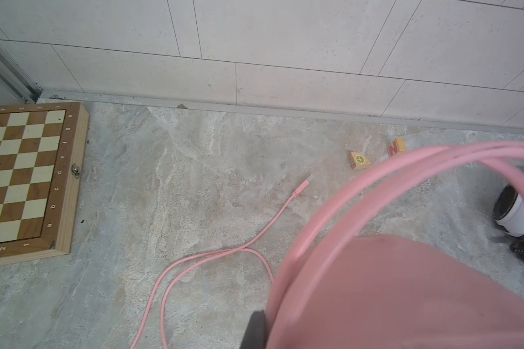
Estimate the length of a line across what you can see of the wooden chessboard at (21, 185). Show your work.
Real span ≈ 24.1 cm
Edges: (10, 263), (33, 104)
Span in the image = sqrt((33 - 10)^2 + (263 - 104)^2) = 161 px
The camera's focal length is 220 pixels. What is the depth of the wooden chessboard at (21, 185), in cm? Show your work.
Depth = focal length * real span / span in the image = 220 * 24.1 / 161 = 32.9 cm
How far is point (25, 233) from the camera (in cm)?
28.4
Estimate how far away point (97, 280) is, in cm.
29.7
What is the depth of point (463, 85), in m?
0.44
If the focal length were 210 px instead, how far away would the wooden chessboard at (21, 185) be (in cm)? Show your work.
Depth = focal length * real span / span in the image = 210 * 24.1 / 161 = 31.4 cm
